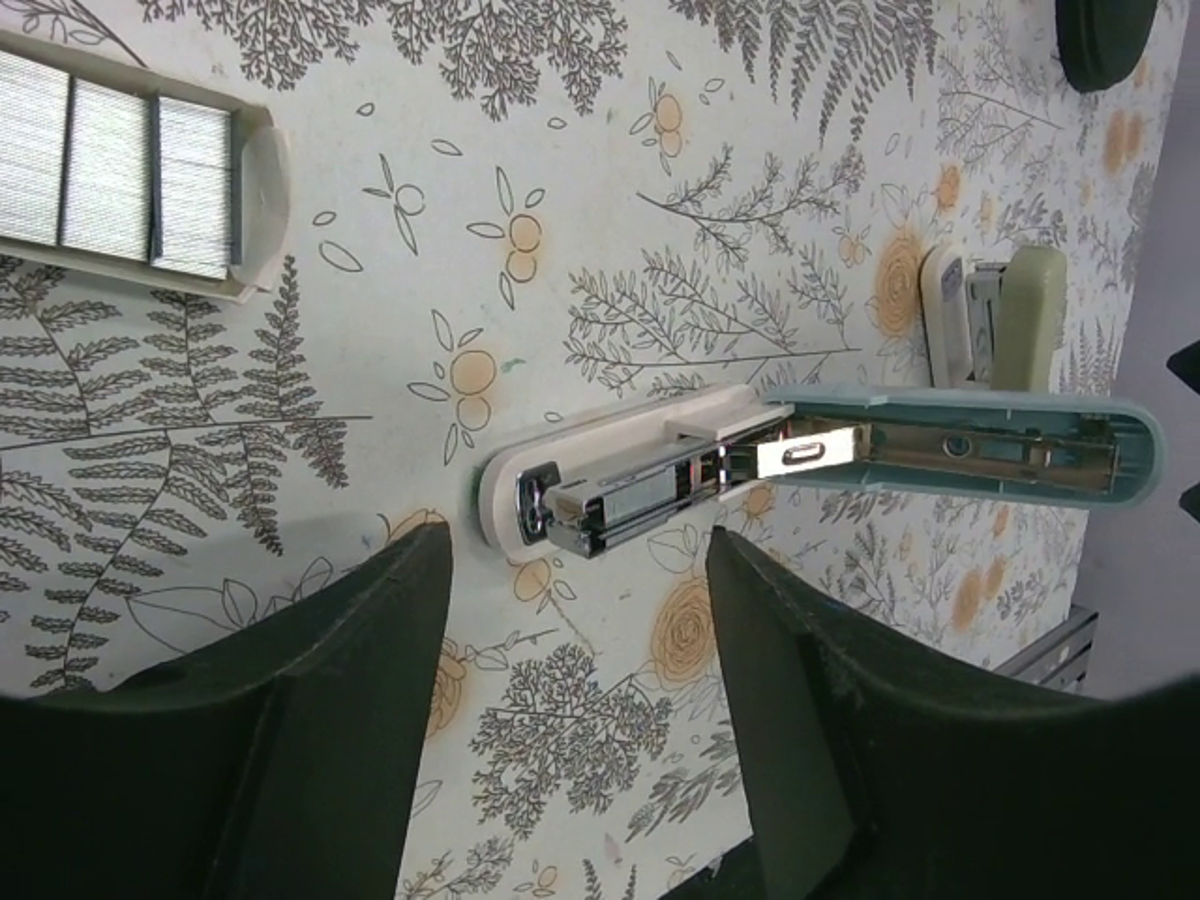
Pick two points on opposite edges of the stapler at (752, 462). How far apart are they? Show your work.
Actual size: about 16.9 cm
Opposite edges: (480, 489), (1156, 422)
Size in pixels = sqrt((1156 - 480)^2 + (489 - 422)^2) = 679 px
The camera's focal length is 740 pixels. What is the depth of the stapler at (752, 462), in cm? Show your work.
Depth = focal length * actual size / size in pixels = 740 * 16.9 / 679 = 18.4 cm
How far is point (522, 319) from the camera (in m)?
0.18
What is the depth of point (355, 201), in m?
0.15
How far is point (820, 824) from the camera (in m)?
0.08
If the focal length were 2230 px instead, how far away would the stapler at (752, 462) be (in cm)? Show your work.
Depth = focal length * actual size / size in pixels = 2230 * 16.9 / 679 = 55.5 cm
